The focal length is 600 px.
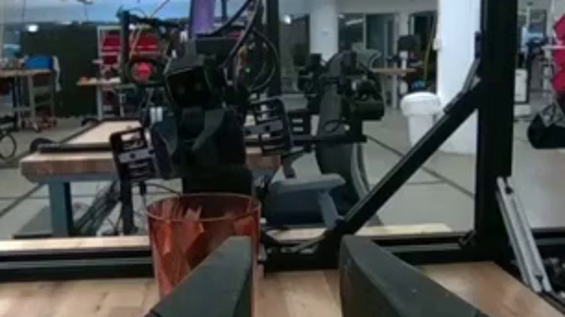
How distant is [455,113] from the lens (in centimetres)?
77.2

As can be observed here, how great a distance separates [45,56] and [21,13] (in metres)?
0.509

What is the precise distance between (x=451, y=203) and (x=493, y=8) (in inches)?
131.53

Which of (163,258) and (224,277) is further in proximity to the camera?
(163,258)

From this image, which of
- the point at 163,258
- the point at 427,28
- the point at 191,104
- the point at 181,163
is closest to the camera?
the point at 163,258

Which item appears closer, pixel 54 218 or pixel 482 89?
pixel 482 89

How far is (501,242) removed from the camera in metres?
0.783

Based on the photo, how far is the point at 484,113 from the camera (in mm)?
770

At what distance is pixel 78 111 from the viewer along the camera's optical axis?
5.731 metres

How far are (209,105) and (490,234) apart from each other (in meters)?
0.411

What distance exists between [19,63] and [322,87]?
4.422 metres

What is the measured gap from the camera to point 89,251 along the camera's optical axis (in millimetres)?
814

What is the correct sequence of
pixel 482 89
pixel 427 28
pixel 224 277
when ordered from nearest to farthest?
pixel 224 277, pixel 482 89, pixel 427 28

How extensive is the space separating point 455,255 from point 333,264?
0.524ft

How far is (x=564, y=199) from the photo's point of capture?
392.6 centimetres

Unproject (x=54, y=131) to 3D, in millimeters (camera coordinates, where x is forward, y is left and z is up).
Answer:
(5593, 2183, 256)

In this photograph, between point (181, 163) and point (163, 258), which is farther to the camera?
point (181, 163)

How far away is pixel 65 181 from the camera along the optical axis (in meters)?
1.802

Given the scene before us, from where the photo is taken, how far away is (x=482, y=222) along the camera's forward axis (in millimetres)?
791

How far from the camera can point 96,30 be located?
18.506 feet

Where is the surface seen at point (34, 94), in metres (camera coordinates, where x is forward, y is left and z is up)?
(5.580, 2.377, 0.609)

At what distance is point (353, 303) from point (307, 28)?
5.725 meters

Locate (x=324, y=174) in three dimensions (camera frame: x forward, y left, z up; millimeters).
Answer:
(2196, -147, -57)
